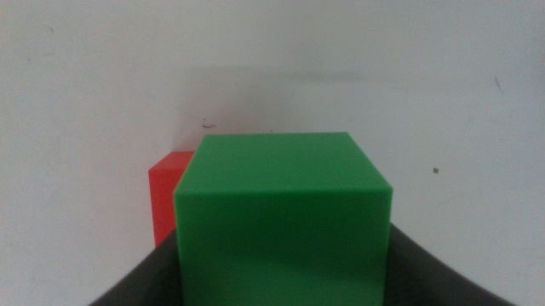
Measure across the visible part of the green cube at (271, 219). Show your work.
Actual size: about 5.3 cm
Edge pixels: (176, 219), (388, 219)
Apparent size = 388 - 176 = 212 px
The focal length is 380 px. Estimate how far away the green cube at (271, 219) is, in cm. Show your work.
Distance from the camera = focal length * actual size / apparent size = 380 * 5.3 / 212 = 9.5 cm
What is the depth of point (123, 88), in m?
0.20
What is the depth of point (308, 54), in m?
0.21
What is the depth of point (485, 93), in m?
0.22
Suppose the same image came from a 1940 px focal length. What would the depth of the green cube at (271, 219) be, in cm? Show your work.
Distance from the camera = focal length * actual size / apparent size = 1940 * 5.3 / 212 = 48.5 cm
